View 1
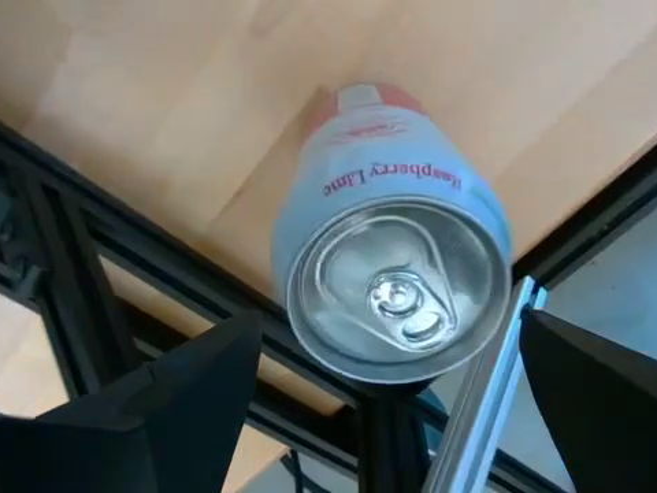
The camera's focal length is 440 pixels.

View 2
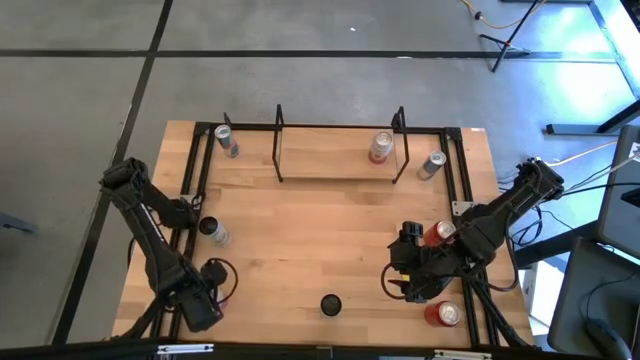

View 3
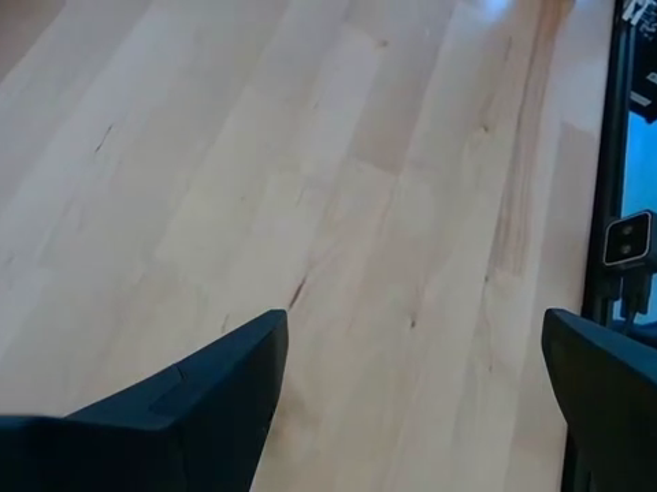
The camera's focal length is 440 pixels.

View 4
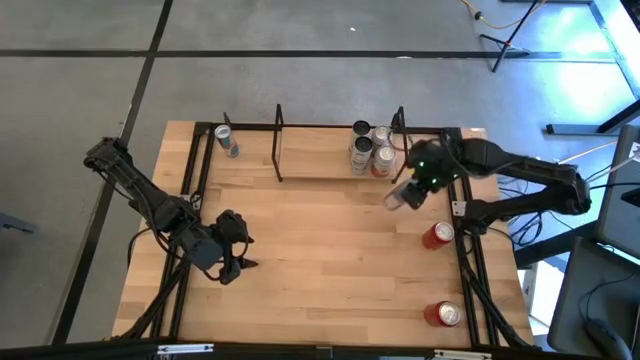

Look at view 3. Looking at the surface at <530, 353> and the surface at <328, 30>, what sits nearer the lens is the surface at <530, 353>.
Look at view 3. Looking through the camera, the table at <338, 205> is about 34 centimeters away.
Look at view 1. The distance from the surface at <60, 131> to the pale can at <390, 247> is 19 centimeters.
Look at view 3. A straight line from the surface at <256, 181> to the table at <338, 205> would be 6 centimeters long.
